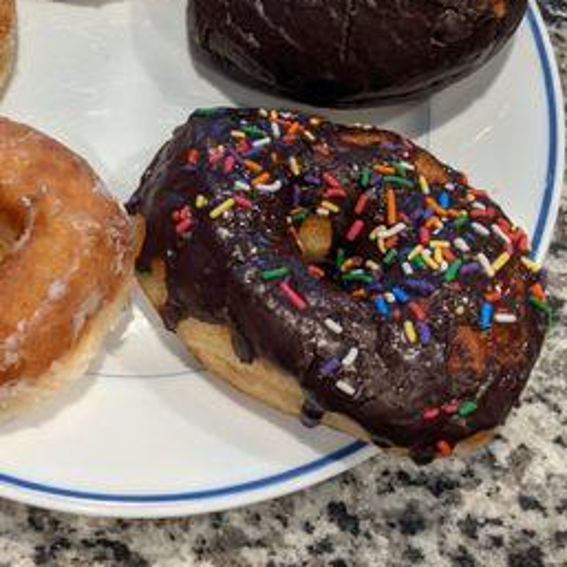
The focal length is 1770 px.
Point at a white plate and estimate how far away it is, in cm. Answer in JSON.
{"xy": [118, 126], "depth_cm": 53.9}
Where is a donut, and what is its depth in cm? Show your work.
Pixel: (340, 276)
Edge pixels: (146, 170), (526, 378)
Size in pixels = sqrt((526 - 146)**2 + (378 - 170)**2) = 433 px
Actual size ~ 11.6 cm
Distance = focal length * actual size / size in pixels = 1770 * 11.6 / 433 = 47.4 cm
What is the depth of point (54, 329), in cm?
46.8
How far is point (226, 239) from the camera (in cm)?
47.4
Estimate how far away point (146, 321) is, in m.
0.503
